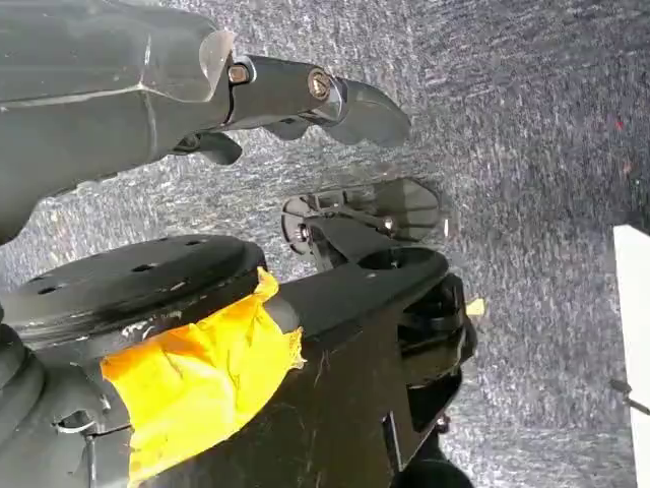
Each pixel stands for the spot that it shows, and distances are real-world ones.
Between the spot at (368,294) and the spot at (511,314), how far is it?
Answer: approximately 445 mm
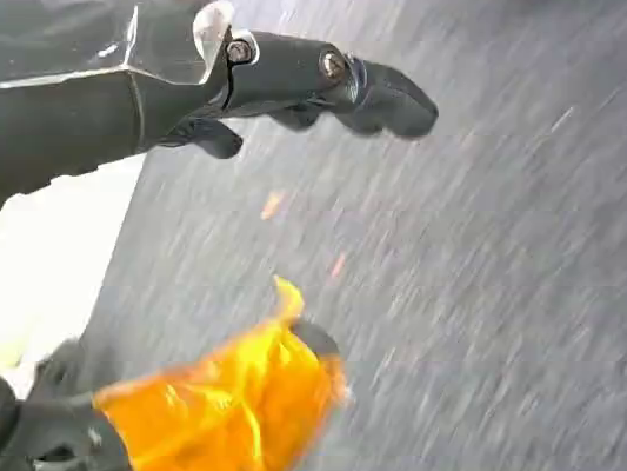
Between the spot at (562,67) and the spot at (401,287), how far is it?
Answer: approximately 349 mm
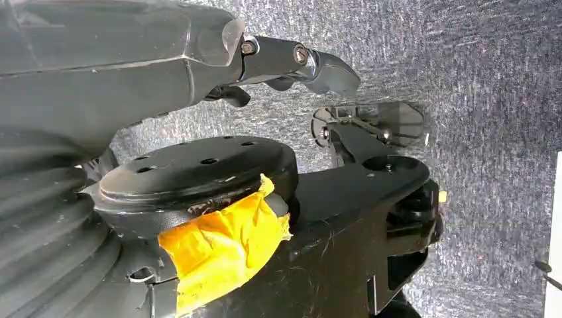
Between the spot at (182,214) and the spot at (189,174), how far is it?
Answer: approximately 21 mm
